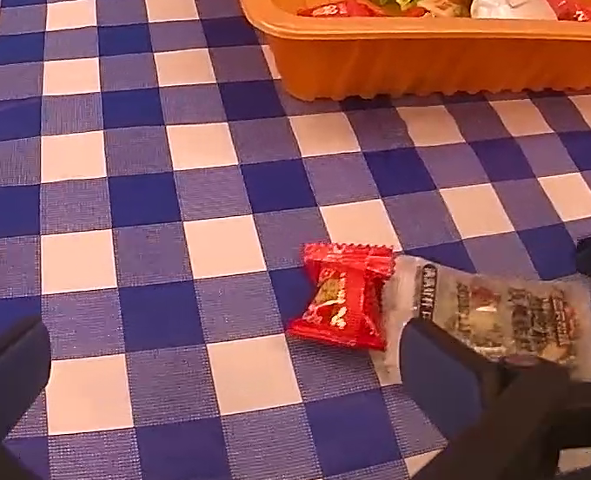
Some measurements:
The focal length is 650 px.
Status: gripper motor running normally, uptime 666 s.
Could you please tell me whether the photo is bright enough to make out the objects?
Yes, it's bright enough.
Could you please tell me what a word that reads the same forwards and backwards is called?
A word that reads the same in both directions is called a palindrome.
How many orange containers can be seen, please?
There is one orange container.
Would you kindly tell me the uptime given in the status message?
666 s
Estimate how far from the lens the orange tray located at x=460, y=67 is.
0.299 m
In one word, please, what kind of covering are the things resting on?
Tablecloth
